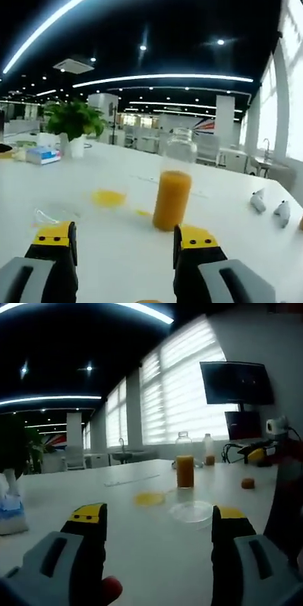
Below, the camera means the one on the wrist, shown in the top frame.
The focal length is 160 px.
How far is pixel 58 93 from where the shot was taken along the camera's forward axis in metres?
5.031

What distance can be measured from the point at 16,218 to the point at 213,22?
3.122 m

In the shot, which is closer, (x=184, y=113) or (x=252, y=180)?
(x=252, y=180)

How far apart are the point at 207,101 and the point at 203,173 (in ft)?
15.991

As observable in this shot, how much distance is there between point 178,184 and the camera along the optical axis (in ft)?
0.940

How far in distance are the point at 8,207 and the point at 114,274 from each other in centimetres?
26.7

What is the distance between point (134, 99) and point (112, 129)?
1457 mm

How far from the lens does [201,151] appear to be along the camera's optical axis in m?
2.926

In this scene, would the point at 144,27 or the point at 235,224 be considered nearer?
the point at 235,224

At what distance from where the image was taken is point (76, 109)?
70.1 centimetres

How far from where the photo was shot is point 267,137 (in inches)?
101.42

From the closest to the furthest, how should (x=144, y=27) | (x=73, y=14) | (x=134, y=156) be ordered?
1. (x=134, y=156)
2. (x=73, y=14)
3. (x=144, y=27)

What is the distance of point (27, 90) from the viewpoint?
4739mm

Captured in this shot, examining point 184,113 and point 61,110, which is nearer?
point 61,110

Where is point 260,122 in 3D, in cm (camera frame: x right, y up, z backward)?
(276.1, 68.9, -334.5)

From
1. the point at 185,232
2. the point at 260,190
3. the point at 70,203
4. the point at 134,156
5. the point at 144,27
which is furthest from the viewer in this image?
the point at 144,27

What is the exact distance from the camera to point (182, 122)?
5.148m

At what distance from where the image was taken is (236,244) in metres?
0.259

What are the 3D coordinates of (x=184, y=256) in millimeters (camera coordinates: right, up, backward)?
(19, -54, -70)

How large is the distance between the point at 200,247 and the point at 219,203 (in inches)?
17.81

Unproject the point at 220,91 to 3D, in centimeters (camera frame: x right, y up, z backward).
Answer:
(234.1, 194.1, -474.3)

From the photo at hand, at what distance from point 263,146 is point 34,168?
3619 millimetres

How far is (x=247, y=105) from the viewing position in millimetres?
5097
